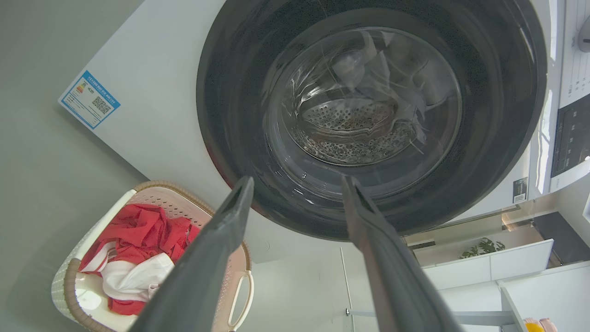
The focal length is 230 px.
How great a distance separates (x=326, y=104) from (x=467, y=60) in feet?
0.630

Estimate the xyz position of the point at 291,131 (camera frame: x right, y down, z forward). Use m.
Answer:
(-0.006, -0.078, 0.399)

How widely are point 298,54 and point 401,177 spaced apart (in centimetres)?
28.2

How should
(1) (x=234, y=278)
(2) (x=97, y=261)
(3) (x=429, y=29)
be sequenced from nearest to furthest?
(3) (x=429, y=29), (2) (x=97, y=261), (1) (x=234, y=278)

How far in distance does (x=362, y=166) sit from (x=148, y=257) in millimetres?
428

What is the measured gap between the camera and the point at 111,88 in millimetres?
356

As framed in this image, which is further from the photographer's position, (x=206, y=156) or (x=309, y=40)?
(x=206, y=156)

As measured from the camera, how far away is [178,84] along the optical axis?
337 mm

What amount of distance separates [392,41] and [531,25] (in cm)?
13.7

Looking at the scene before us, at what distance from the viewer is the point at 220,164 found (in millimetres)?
383

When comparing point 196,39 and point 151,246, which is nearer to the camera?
point 196,39

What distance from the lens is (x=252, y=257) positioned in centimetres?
66.0

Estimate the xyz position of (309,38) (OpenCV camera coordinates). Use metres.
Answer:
(0.019, -0.175, 0.284)

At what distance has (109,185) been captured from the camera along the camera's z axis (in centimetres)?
45.6

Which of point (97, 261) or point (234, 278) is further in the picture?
point (234, 278)

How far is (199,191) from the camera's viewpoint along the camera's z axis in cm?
48.5

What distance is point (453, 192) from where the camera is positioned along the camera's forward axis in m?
0.383

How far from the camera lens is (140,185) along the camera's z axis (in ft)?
1.220

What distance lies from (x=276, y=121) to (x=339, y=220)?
24.3cm

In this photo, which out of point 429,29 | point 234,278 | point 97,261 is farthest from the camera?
point 234,278

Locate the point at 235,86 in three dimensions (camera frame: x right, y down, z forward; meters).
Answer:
(-0.084, -0.125, 0.315)

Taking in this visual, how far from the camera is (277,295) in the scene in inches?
31.94
